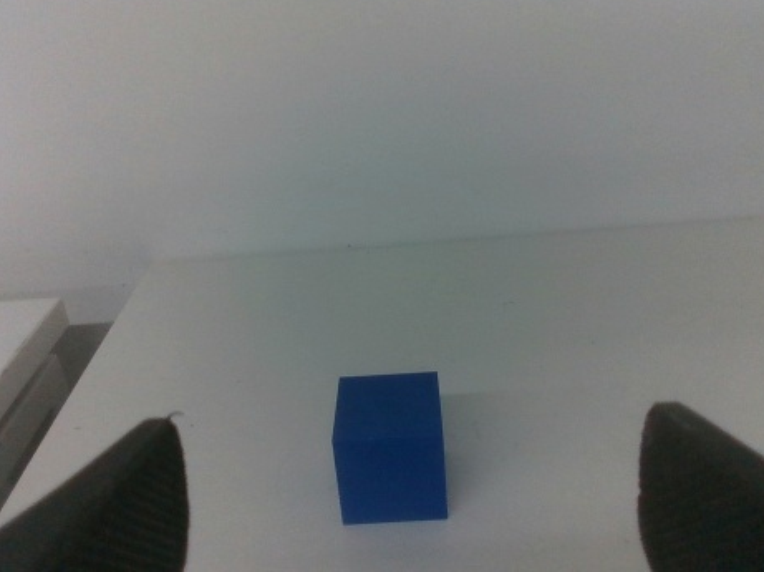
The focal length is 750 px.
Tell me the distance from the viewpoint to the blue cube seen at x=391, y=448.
about 33.8 cm
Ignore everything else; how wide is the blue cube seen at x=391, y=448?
about 4.9 cm
